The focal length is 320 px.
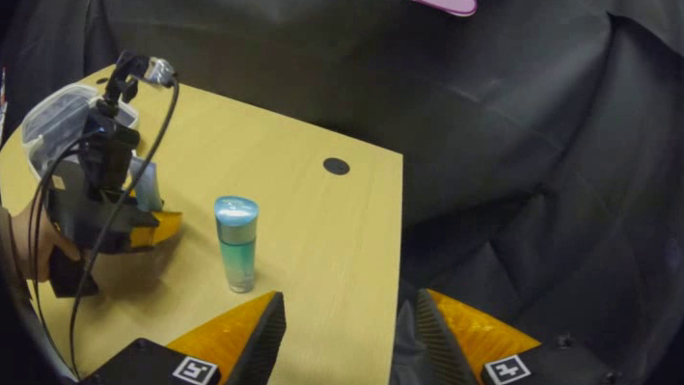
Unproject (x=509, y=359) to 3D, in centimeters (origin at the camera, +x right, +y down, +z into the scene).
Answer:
(5.0, 5.7, 7.2)

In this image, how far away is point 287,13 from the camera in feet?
1.958

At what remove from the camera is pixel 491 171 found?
76.5 cm

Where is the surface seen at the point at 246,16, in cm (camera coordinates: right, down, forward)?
(-22.8, -46.7, 61.7)

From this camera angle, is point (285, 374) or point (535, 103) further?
point (535, 103)

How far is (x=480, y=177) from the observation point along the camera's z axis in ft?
2.566

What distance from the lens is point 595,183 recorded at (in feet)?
1.939

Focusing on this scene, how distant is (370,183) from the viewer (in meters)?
0.650

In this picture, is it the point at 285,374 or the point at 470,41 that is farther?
the point at 470,41

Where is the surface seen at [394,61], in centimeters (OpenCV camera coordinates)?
(11.3, -32.4, 63.0)

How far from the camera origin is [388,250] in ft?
1.677

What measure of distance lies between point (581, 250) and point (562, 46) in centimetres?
56.4

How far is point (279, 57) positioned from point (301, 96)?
4.81 inches

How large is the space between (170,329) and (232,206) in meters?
0.201

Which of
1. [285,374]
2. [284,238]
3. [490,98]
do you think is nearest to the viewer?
[285,374]

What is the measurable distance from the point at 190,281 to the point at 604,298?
86.9 centimetres

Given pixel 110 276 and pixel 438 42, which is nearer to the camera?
pixel 110 276

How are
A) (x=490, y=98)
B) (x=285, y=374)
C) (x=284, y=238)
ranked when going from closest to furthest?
(x=285, y=374) < (x=284, y=238) < (x=490, y=98)

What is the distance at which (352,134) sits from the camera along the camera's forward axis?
0.784 m

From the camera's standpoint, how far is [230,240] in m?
0.291

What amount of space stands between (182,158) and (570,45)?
2.898ft

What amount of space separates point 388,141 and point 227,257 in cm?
56.1

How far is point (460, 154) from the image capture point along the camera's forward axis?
75.4 cm
